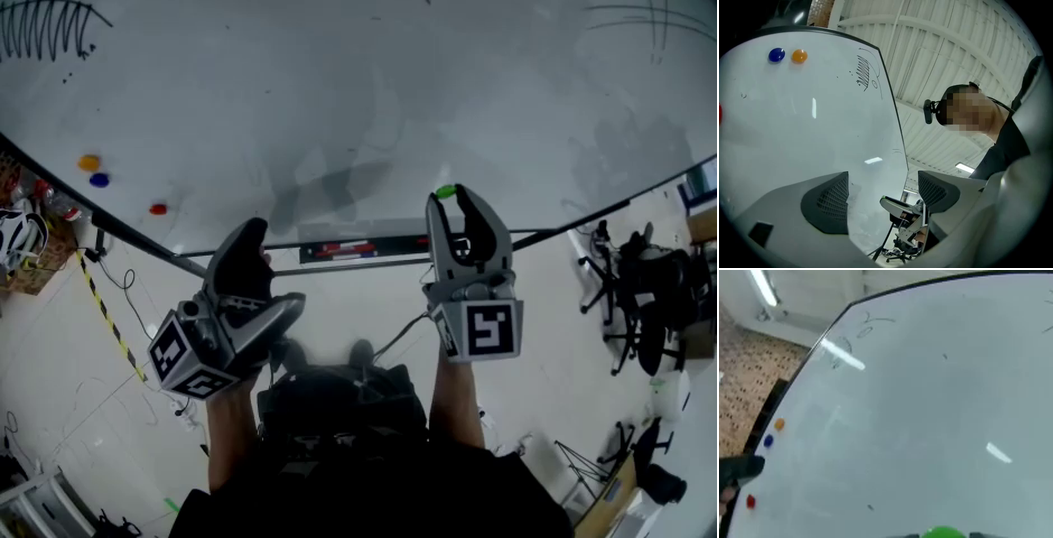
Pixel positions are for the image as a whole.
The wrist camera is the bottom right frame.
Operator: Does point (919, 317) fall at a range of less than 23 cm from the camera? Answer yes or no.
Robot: No
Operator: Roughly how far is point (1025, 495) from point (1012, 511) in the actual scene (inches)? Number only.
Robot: 0.7
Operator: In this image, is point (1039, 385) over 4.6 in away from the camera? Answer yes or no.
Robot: Yes
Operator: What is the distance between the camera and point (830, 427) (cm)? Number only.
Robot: 30.3
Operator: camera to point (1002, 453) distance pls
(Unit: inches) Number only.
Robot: 5.6
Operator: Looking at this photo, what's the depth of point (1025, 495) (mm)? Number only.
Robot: 113
